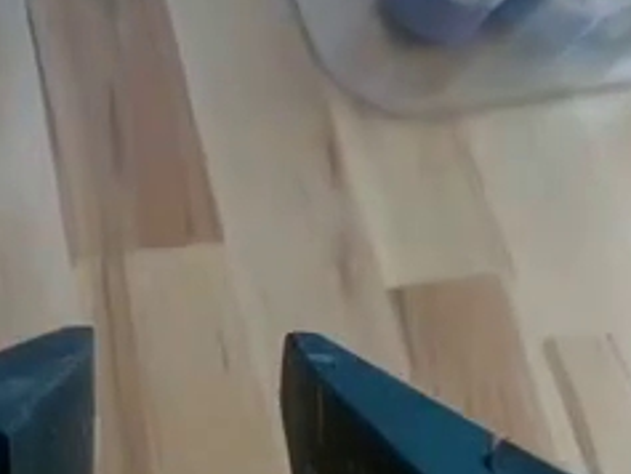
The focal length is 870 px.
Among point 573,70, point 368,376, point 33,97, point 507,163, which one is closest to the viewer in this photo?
point 368,376

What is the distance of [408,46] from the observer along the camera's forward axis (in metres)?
0.30

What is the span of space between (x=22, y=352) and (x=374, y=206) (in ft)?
0.60

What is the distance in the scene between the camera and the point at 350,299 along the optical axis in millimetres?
252

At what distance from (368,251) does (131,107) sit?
8.1cm

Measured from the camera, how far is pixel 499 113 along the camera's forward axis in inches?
11.94

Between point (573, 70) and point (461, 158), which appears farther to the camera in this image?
point (573, 70)

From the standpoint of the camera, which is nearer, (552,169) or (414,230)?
(414,230)

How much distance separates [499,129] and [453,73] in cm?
2.4

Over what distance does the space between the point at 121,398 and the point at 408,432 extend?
0.15m

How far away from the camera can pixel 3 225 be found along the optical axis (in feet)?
0.71

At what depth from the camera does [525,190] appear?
0.29 m

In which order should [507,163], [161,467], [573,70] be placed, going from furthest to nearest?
1. [573,70]
2. [507,163]
3. [161,467]

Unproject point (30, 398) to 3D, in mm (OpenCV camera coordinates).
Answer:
(-26, 15, 75)

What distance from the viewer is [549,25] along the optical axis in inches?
12.16

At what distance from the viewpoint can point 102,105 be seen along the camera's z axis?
0.24 m

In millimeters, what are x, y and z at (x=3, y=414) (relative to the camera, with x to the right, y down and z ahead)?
(-26, 15, 69)

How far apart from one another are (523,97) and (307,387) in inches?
9.21

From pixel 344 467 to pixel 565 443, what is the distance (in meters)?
0.19

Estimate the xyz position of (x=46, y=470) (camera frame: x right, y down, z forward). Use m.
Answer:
(-0.023, 0.020, 0.071)

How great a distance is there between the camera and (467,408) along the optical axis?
0.25 meters

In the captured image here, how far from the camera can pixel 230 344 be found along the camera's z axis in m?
0.23

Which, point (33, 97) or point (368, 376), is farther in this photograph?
point (33, 97)
